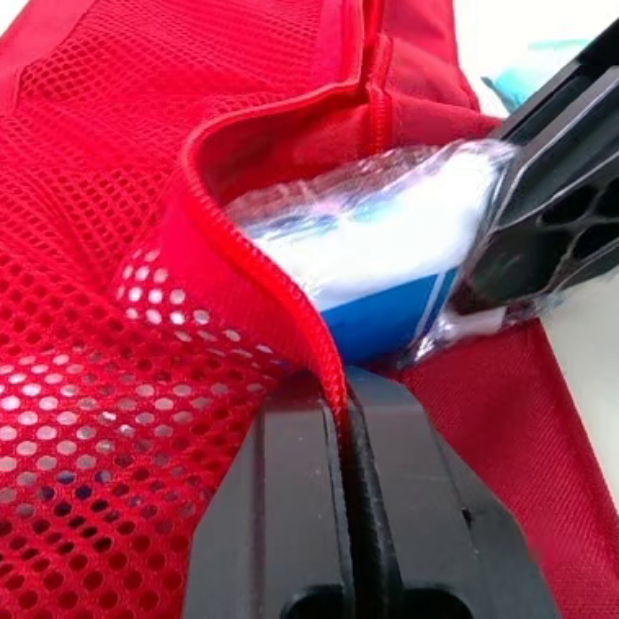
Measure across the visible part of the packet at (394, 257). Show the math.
Physical size ≈ 3.7 cm
Edges: (365, 158), (424, 354)
Size in the image = sqrt((424 - 365)^2 + (354 - 158)^2) = 205 px
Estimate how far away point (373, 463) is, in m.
0.067
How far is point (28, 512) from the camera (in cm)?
9.8
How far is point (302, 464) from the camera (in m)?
0.067
